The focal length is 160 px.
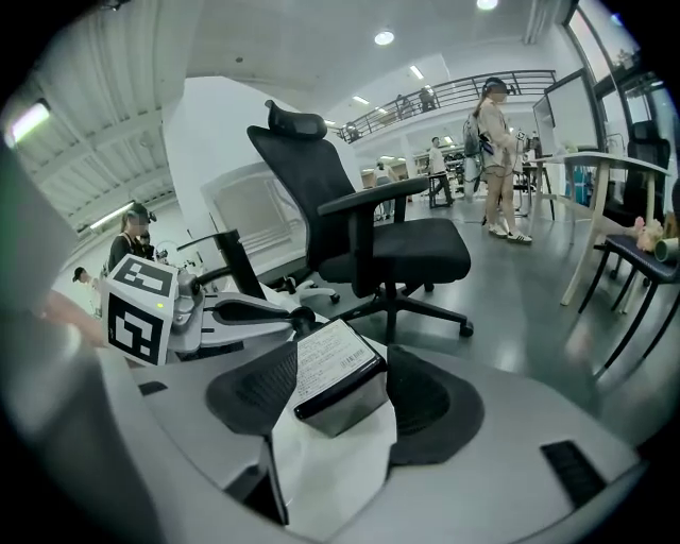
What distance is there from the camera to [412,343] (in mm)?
635

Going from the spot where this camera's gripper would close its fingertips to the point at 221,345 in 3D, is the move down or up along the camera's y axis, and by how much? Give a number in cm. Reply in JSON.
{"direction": "down", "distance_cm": 2.1}

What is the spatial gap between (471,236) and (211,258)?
2.709 m

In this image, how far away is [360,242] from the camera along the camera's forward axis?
355 mm

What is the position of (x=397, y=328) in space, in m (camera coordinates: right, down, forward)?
(0.277, 0.295, 0.736)

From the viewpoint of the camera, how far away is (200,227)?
1251mm

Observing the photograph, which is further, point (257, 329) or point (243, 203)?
point (243, 203)

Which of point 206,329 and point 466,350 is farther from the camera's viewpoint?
point 466,350

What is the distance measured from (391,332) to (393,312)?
0.283 ft

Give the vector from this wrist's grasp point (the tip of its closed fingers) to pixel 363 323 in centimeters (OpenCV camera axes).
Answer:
(12.7, 23.8, 71.2)

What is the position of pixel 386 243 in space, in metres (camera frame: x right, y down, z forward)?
(0.144, -0.079, 0.501)

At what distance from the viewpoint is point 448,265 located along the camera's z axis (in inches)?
13.16

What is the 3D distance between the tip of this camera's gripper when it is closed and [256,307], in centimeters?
13.1

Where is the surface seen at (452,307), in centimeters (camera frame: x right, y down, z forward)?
(59.2, 20.9, 74.9)

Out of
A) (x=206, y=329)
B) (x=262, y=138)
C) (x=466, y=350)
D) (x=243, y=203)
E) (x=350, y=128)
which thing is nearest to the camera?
(x=206, y=329)

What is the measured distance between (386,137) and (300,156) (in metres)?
5.680

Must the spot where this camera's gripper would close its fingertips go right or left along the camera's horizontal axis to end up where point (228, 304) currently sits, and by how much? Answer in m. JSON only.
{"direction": "left", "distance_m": 0.133}

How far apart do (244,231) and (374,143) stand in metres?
6.071

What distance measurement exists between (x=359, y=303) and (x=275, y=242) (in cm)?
62.2

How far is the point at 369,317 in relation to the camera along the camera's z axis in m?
0.856

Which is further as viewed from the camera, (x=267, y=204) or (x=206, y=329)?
(x=267, y=204)

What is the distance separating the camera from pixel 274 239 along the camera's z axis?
766mm

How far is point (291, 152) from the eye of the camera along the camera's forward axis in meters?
0.538

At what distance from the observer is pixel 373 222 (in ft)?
1.116

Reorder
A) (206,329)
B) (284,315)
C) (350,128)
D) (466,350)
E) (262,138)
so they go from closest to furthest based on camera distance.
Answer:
(206,329), (284,315), (262,138), (466,350), (350,128)

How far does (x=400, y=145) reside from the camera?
14.633 feet

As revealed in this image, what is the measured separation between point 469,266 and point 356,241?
0.277m
